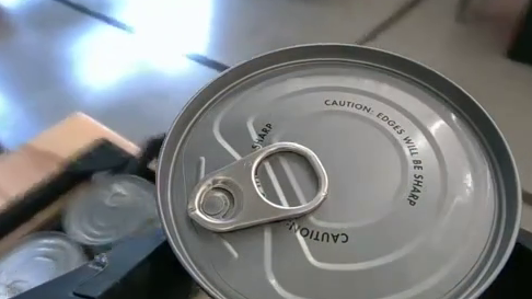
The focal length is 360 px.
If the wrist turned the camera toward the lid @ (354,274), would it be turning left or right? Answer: right
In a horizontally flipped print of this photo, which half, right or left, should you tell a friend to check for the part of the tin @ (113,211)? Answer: right
